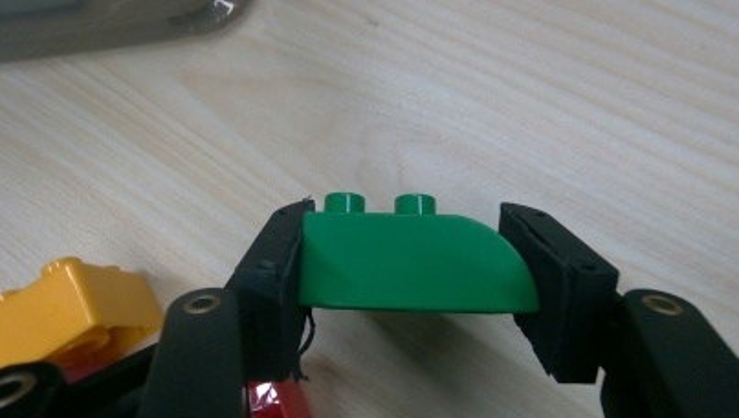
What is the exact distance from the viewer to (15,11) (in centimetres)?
16.6

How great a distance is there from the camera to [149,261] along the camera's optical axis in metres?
0.13

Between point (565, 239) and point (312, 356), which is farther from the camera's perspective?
point (312, 356)

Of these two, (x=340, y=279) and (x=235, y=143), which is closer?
(x=340, y=279)

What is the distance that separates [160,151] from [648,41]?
18.5cm

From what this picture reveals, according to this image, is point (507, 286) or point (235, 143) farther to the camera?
point (235, 143)

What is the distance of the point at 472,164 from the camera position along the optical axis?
0.14m

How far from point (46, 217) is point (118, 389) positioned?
0.11 meters

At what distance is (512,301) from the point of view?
0.251 ft

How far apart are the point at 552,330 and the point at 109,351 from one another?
119 millimetres

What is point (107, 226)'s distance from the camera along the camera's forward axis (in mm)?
139

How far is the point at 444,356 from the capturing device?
11.9 centimetres

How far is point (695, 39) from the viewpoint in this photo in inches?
5.69

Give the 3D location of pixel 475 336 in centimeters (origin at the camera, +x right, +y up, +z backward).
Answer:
(3.2, -3.8, -12.0)

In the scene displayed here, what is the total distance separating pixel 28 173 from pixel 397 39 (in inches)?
5.77

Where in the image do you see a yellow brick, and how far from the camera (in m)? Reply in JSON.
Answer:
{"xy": [66, 307], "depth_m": 0.100}

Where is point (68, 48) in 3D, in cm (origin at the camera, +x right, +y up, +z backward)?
(-12.0, 6.4, -15.8)

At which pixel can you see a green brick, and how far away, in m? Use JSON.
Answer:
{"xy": [411, 264], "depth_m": 0.079}

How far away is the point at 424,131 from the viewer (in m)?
0.14
